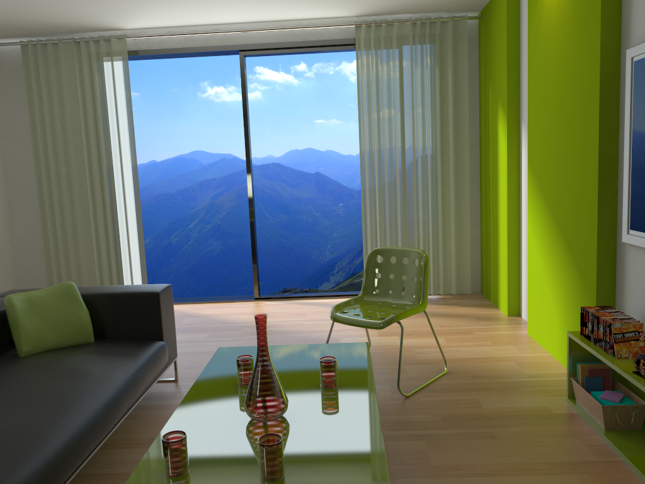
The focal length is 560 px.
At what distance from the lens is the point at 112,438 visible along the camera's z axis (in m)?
2.77

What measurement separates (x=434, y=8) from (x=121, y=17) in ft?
8.88

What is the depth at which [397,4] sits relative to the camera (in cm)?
476

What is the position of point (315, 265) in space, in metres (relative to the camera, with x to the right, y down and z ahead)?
(-0.14, 0.49, 11.83)

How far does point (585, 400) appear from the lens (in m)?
2.74

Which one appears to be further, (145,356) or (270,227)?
(270,227)

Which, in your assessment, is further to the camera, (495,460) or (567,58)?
(567,58)

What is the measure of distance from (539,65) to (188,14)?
2.90 metres

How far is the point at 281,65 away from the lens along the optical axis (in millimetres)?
11305

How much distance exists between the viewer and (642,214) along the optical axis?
103 inches

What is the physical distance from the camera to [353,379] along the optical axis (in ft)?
8.11

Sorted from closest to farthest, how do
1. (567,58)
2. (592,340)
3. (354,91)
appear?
(592,340) → (567,58) → (354,91)

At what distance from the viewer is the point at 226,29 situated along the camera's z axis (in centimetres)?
527

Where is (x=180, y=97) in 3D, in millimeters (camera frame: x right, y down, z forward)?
(-2822, -2872, 11097)

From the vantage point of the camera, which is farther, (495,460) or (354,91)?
(354,91)

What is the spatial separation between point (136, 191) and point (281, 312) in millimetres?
1821

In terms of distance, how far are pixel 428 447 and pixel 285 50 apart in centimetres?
399

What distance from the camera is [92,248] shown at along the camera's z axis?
5.43m

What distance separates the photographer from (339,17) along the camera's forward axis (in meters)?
5.09

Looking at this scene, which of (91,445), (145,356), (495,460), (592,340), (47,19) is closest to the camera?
(91,445)

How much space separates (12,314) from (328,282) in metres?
9.12

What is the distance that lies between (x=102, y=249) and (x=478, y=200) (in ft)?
12.1

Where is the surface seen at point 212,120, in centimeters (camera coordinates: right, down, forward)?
(-222, -245, 1131)
